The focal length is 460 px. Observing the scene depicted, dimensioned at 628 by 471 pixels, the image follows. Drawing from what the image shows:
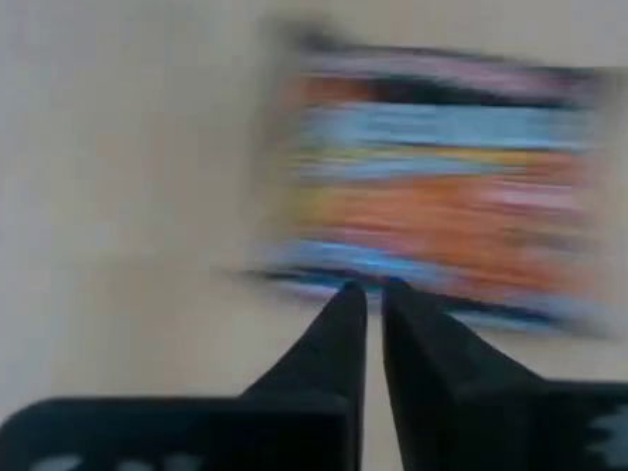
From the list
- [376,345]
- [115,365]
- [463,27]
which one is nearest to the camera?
[376,345]

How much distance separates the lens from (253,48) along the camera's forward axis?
222 millimetres

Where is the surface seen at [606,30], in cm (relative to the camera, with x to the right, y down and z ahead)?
(15.4, -10.8, 23.6)

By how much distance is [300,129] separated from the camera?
209 millimetres

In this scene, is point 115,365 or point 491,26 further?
point 491,26

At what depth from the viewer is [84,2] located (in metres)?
0.227

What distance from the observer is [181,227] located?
19.2 cm

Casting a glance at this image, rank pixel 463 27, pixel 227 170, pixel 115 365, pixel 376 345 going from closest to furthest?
pixel 376 345 → pixel 115 365 → pixel 227 170 → pixel 463 27

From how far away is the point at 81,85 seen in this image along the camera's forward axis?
0.211 metres

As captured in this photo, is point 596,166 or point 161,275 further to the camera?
point 596,166

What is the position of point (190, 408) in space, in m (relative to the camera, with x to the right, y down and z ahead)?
(-0.010, 0.013, 0.036)

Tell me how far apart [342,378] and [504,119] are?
0.626ft

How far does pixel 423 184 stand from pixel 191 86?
0.116 m

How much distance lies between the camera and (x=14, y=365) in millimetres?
171

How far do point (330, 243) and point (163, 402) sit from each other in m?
0.157

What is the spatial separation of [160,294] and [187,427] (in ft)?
0.506

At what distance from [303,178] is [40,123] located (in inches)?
4.71

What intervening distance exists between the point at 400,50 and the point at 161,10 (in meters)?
0.120

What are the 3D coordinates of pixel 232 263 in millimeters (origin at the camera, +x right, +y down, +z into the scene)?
(-33, 11, 187)

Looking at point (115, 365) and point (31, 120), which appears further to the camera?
point (31, 120)

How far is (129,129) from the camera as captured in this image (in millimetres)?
205

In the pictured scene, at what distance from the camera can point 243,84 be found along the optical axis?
0.215m

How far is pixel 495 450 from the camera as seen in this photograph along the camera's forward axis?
46 mm
